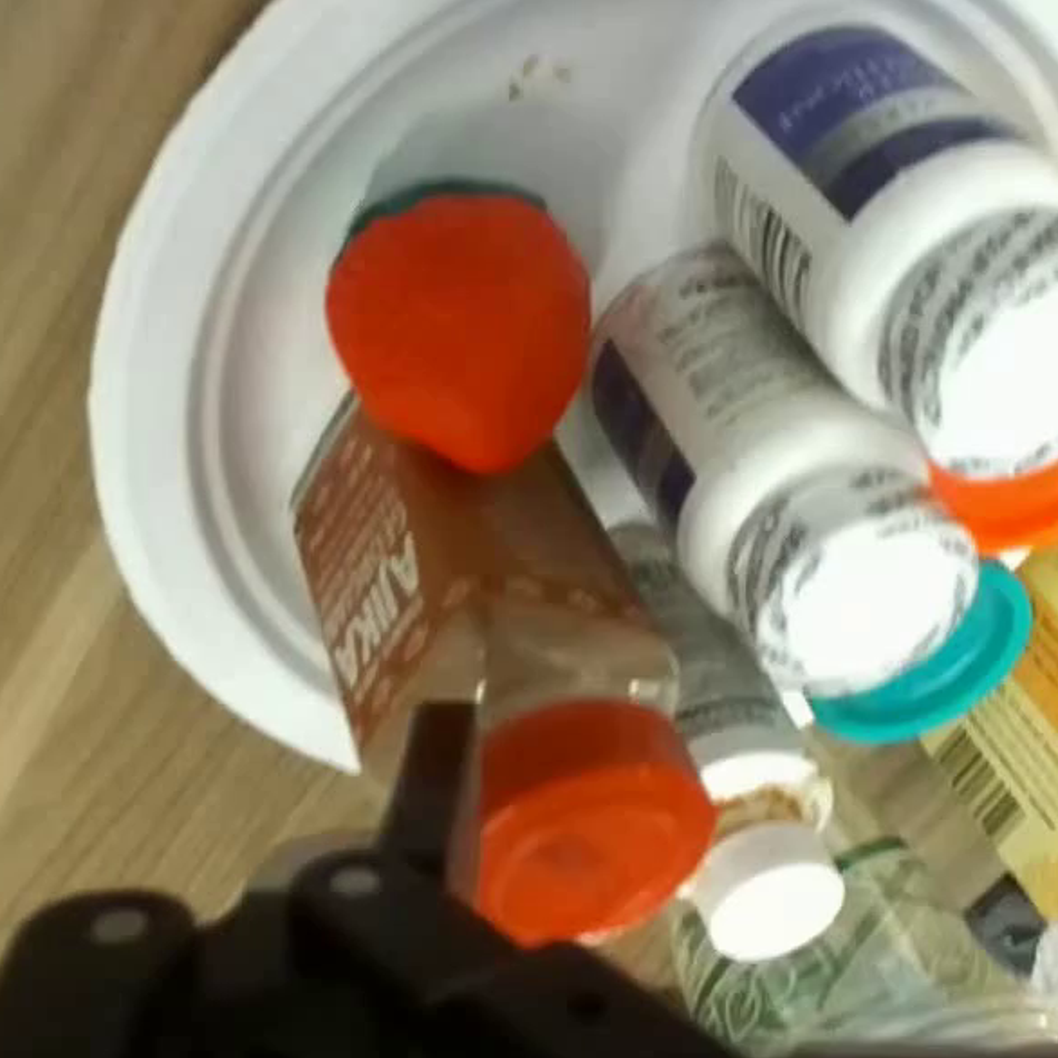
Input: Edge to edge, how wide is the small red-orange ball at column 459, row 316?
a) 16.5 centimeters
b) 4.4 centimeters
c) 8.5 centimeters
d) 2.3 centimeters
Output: b) 4.4 centimeters
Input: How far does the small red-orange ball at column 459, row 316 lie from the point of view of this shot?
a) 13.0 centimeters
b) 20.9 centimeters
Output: b) 20.9 centimeters
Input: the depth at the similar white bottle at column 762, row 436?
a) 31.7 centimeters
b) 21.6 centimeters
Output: b) 21.6 centimeters
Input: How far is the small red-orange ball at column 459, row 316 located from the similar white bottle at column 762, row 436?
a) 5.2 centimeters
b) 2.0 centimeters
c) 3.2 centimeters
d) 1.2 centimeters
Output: a) 5.2 centimeters
